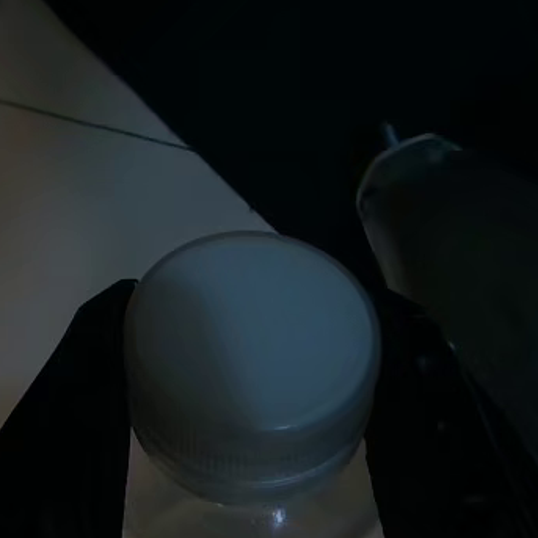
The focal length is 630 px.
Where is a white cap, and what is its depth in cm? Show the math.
Position in the image: (253, 334)
Edges: (252, 232), (252, 501)
Apparent span = 501 - 232 = 269 px
Real span ~ 3.8 cm
Distance from the camera = focal length * real span / apparent span = 630 * 3.8 / 269 = 8.9 cm
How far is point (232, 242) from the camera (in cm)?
9.6
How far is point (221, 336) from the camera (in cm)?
8.3
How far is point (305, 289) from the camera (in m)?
0.089
